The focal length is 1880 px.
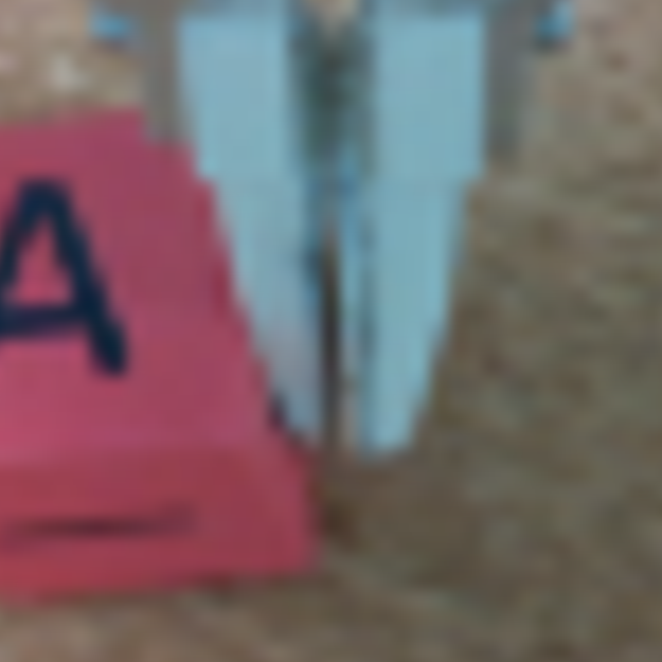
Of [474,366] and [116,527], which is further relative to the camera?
[474,366]

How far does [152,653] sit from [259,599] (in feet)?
0.039

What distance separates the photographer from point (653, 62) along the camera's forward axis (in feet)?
0.709

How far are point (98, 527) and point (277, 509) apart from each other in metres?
0.016

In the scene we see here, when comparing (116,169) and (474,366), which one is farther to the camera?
(474,366)

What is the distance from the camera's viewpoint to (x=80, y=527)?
16.9cm

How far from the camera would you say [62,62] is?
22.3cm

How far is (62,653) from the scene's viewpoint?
7.51 inches

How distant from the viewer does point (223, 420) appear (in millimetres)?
152

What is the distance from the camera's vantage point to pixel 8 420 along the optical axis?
0.153 m

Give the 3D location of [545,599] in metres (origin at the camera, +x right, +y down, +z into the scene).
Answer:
(0.022, 0.027, 0.188)

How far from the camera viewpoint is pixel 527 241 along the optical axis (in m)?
0.207

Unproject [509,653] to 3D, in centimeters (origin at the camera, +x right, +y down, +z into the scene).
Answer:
(1.8, 3.2, 18.6)

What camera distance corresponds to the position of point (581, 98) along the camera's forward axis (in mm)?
215

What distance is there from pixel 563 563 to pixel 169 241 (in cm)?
5.7

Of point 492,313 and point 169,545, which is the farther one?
point 492,313

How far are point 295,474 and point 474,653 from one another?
32 millimetres

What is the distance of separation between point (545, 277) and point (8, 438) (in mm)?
74

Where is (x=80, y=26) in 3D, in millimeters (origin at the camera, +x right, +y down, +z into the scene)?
(-30, -36, 225)

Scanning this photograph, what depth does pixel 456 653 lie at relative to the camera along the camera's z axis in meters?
0.187

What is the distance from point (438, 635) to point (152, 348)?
0.051 m
